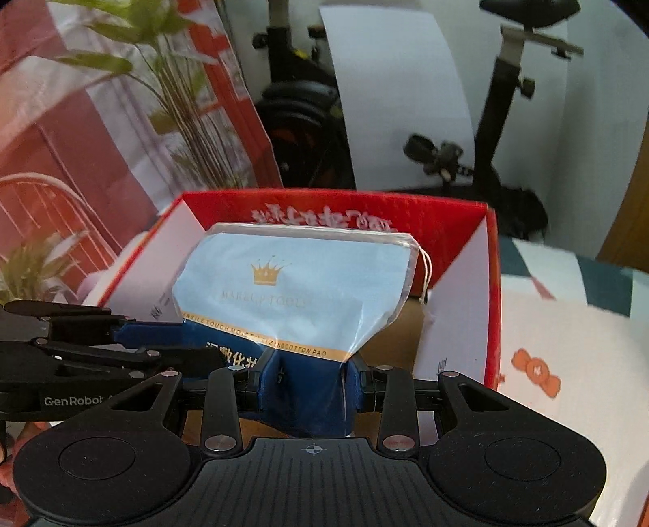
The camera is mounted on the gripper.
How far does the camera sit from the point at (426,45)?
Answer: Around 559 mm
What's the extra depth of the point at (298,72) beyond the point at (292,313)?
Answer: Around 517 mm
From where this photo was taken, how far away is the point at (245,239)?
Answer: Around 203 mm
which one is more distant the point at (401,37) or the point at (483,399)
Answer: The point at (401,37)
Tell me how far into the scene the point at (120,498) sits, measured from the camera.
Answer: Around 35 mm
